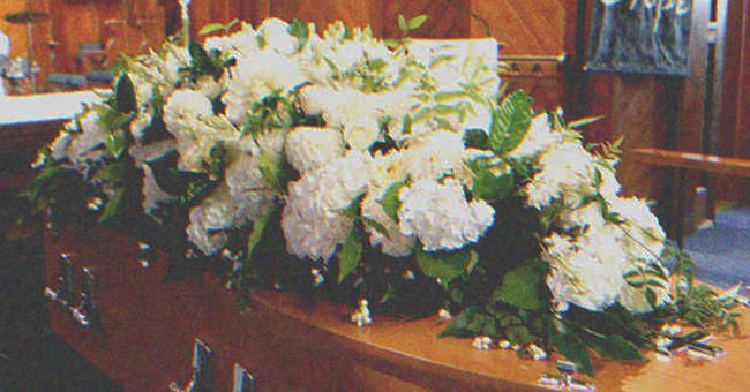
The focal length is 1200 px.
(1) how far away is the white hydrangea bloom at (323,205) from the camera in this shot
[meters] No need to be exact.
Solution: 1.71 meters
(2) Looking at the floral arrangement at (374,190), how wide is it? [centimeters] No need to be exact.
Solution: 47 centimeters
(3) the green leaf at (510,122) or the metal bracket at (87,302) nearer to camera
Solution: The green leaf
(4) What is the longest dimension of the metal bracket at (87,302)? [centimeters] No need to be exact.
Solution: 12 centimeters
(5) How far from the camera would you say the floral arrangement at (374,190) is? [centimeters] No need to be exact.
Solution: 172 centimeters
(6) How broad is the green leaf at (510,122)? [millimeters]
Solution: 57 millimeters
